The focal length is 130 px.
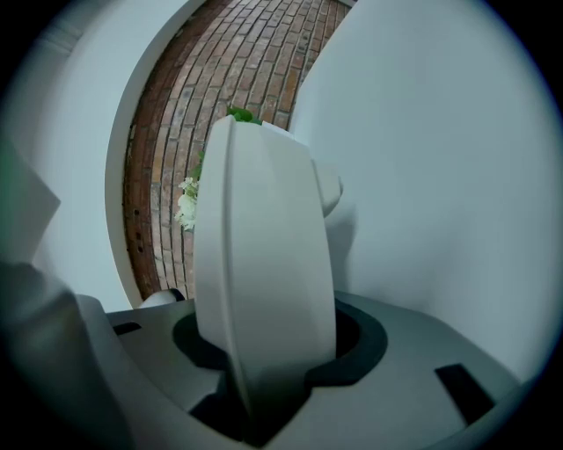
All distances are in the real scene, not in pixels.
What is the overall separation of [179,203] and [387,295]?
1.350 ft

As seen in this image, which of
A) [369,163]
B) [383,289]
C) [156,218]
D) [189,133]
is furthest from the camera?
[156,218]

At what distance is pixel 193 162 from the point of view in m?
0.438

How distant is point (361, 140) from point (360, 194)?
0.173 feet

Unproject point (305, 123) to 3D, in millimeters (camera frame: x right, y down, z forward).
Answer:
(60, -228, 260)

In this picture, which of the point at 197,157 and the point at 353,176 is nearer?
the point at 353,176

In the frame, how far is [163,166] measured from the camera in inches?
16.39

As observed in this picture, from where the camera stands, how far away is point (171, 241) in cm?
50.8

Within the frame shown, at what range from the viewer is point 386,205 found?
7.2 cm

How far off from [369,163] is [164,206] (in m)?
0.680

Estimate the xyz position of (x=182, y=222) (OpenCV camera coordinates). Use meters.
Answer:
(-0.307, -0.001, 0.367)

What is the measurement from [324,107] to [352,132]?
0.396 feet

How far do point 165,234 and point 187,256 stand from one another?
144 millimetres

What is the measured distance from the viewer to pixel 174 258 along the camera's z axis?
53.2 centimetres

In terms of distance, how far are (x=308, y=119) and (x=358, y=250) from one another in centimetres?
29.7

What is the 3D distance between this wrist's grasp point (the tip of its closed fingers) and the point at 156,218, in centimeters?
65.7

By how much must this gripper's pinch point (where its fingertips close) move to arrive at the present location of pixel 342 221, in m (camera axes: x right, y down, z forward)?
(0.064, -0.055, 0.007)

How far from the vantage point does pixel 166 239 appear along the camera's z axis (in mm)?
502

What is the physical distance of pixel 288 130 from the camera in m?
0.457

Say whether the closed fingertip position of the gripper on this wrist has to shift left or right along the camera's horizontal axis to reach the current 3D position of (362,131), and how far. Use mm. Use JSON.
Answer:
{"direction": "right", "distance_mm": 82}

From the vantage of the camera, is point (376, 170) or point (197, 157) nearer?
point (376, 170)

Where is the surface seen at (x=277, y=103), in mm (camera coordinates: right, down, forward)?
(-8, -475, 420)

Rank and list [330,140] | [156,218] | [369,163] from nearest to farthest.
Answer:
[369,163], [330,140], [156,218]

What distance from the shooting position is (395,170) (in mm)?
66

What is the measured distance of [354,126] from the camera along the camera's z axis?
4.18 inches

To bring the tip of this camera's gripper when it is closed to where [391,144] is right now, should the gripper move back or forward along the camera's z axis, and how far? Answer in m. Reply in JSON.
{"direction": "back", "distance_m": 0.039}
